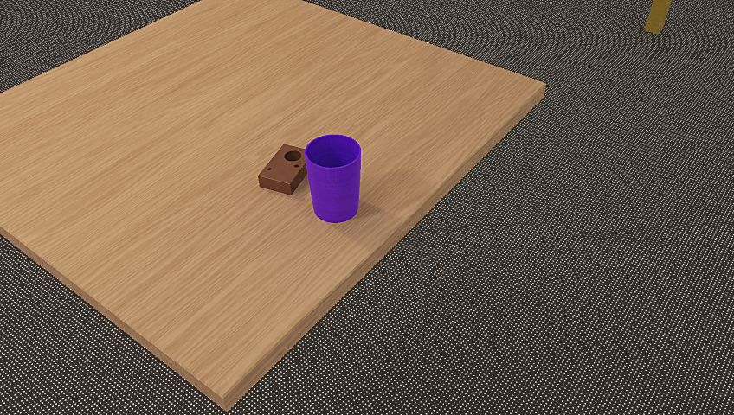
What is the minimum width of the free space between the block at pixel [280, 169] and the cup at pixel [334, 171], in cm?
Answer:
3.5 cm
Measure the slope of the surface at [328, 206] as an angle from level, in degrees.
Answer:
86°
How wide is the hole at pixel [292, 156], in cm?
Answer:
2.5 cm
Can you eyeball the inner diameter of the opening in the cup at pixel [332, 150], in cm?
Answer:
6.6 cm
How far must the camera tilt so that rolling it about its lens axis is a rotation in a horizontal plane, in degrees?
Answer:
48°
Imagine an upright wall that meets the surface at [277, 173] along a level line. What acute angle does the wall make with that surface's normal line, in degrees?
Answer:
0°
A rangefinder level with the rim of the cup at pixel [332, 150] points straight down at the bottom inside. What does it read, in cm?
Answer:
8.7 cm
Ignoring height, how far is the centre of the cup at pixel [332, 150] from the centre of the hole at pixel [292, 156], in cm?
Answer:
10.7 cm
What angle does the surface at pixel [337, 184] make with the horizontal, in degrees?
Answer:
87°
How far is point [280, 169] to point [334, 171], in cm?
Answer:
14.1 cm
